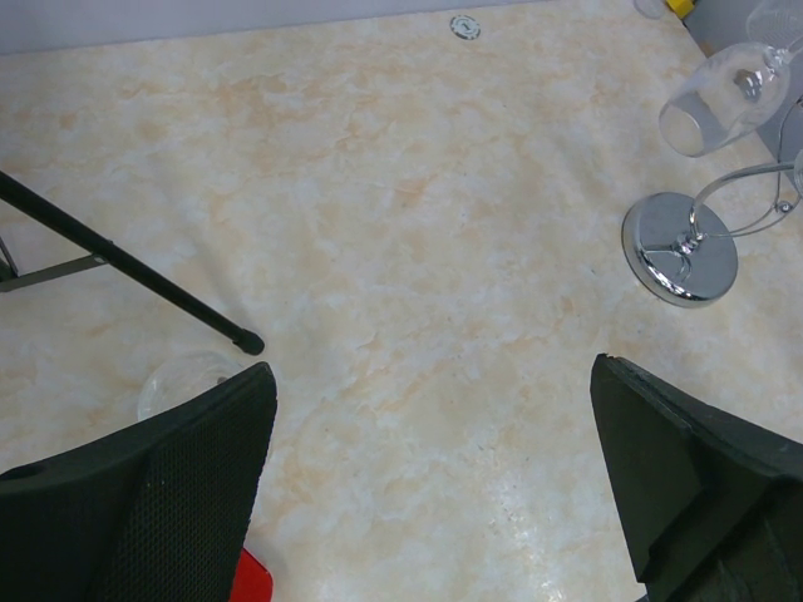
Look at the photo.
Query: How far is the thin black leg at pixel (167,289) in front of your fingers, counting only the gripper's forward direction in millimeters?
Result: 175mm.
Query: Relative to my gripper, is the thin black leg at pixel (167,289) on the left or the right?
Result: Left.
